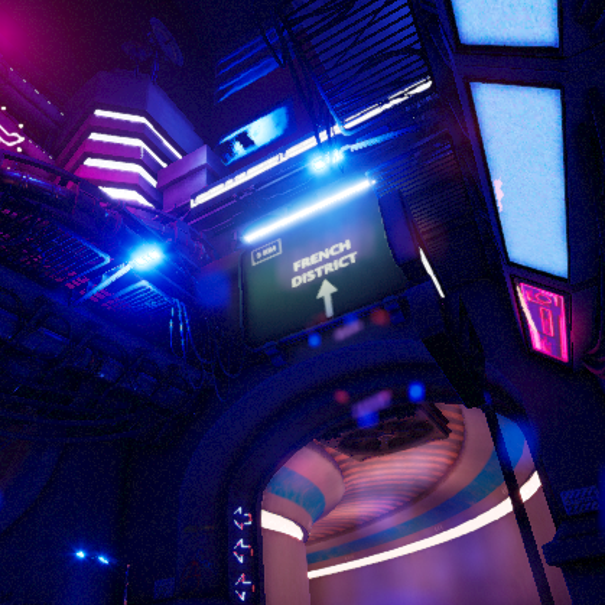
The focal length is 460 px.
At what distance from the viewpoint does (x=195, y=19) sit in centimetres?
6238

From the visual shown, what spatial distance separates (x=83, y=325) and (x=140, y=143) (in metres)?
23.4

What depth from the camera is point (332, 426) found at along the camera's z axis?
21404 millimetres

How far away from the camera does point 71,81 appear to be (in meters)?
67.7

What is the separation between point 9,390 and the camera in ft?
48.1

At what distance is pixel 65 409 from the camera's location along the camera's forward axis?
15375 mm

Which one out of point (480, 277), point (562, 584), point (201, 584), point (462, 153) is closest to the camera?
point (462, 153)

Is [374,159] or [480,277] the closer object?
[480,277]

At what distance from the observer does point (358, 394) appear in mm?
19079

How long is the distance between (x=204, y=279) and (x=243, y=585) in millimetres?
13782

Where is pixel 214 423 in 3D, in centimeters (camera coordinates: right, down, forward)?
(-347, 499, 1870)

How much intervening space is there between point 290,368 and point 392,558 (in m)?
39.0

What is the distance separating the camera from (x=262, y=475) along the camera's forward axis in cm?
2178

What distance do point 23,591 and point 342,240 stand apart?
16271 mm

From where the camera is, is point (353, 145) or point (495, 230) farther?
point (353, 145)

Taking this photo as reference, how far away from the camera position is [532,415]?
12.7m

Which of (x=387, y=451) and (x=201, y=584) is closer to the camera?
(x=201, y=584)

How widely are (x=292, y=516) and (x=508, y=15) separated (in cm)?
2553

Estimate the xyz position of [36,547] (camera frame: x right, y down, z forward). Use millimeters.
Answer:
(-8775, 8273, 15638)

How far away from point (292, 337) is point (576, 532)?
1133 cm

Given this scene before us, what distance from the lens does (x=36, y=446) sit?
1712 cm

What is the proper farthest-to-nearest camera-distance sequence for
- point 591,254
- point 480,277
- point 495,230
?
1. point 480,277
2. point 495,230
3. point 591,254

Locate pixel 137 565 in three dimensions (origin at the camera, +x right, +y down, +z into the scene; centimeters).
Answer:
(-617, 1001, 1720)
